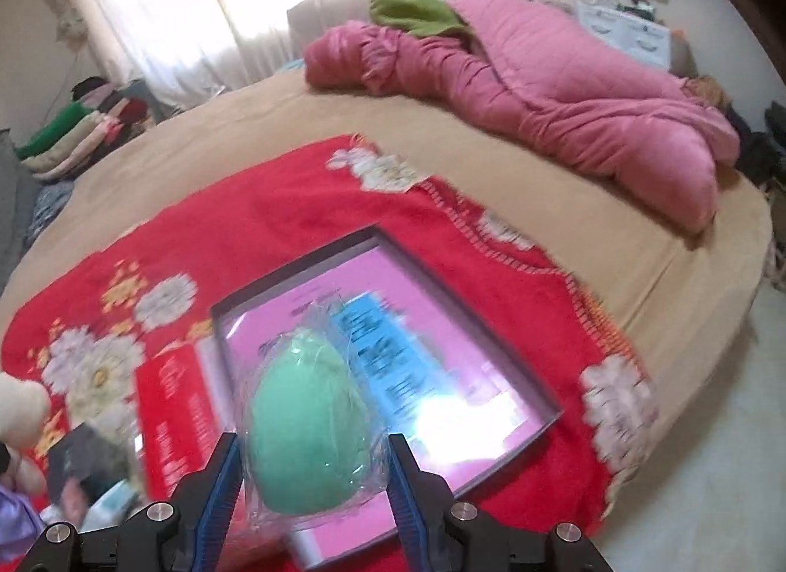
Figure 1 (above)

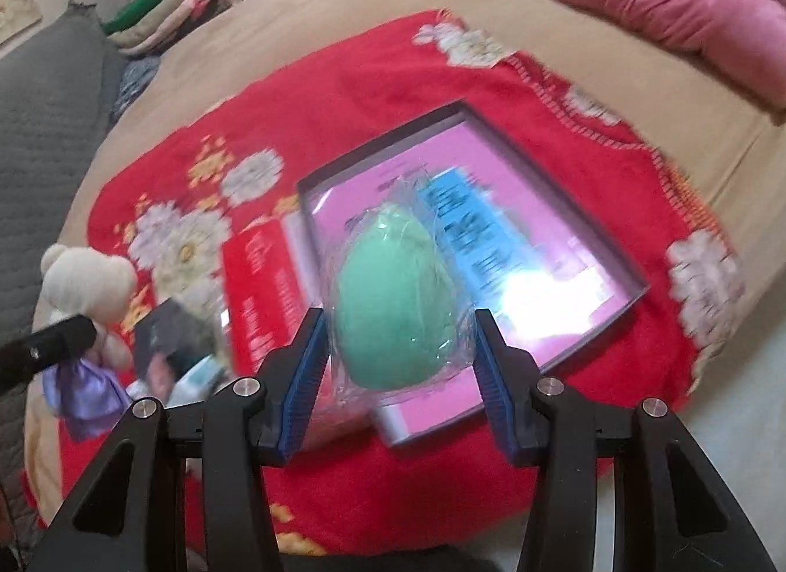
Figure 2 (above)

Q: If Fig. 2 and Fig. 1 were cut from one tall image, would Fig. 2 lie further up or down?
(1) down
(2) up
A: 1
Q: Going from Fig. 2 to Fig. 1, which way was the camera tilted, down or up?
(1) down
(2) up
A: 2
